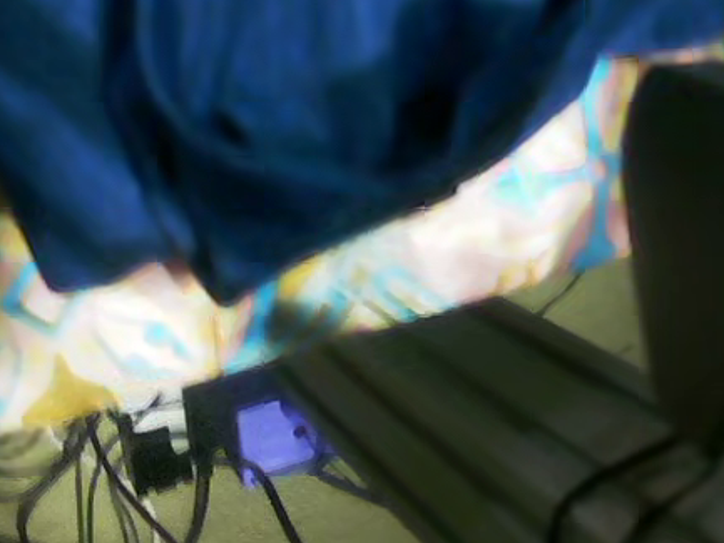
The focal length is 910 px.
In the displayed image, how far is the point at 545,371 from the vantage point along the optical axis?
0.880ft

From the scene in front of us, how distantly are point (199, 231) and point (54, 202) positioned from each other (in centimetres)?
2.6

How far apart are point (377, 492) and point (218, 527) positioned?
0.808 meters

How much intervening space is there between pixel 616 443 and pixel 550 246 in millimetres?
59

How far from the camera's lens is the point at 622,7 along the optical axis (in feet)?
0.596

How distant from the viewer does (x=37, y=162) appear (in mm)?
128

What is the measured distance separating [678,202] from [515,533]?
169 millimetres

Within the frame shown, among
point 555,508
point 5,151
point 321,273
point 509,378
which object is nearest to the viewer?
point 5,151

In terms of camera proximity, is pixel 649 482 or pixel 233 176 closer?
pixel 233 176

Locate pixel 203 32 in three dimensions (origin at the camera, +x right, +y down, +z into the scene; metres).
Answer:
(-0.026, -0.040, 0.146)

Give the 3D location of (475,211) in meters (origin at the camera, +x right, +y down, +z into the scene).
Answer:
(0.025, -0.013, 0.198)

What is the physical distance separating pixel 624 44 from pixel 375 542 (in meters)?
1.086

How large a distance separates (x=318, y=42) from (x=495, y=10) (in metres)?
0.036

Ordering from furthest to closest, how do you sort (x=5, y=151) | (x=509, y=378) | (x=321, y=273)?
(x=509, y=378) → (x=321, y=273) → (x=5, y=151)

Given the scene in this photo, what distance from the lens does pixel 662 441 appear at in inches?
9.11

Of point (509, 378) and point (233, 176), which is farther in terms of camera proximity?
point (509, 378)

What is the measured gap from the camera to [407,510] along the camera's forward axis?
0.305 meters

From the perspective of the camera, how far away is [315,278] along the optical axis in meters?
0.185

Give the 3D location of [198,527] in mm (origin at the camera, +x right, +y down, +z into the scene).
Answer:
(-190, 291, 1075)

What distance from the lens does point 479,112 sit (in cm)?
17.5

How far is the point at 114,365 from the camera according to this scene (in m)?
0.172

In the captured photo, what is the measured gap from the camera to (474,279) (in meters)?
0.203
